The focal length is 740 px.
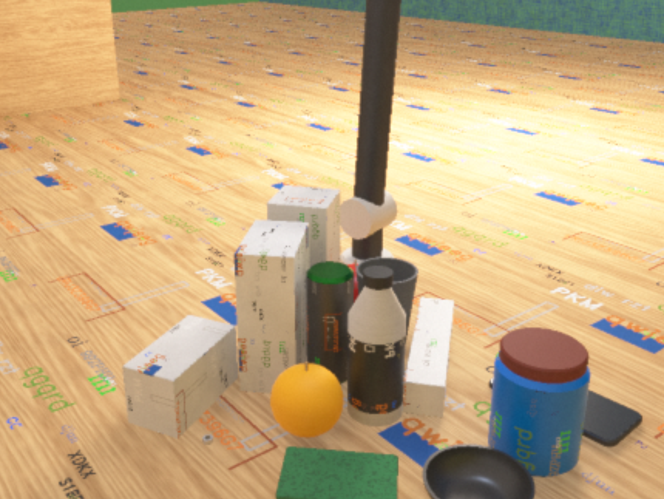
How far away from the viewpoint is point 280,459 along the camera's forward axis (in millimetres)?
738

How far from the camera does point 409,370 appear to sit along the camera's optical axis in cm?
81.5

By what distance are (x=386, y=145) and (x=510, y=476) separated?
0.48m

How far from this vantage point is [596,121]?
201.2cm

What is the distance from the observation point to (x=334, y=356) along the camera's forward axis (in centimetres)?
83.6

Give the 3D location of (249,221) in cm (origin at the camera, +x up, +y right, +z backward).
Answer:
(5.0, -14.8, -132.6)

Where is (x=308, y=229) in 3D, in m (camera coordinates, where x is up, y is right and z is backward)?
(0.023, -0.028, -0.853)

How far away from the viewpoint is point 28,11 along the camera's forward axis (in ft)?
6.67

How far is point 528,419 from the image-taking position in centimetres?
69.5

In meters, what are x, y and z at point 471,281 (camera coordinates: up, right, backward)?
(-0.047, 0.204, -1.105)

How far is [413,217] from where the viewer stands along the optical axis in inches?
53.11

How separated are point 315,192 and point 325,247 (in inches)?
2.96

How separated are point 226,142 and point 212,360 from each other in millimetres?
1097

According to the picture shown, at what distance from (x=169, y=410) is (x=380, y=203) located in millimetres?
446

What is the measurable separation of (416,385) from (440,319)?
0.14 metres

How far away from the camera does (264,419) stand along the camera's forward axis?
0.80 meters

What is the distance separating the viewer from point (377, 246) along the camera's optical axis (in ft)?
3.55
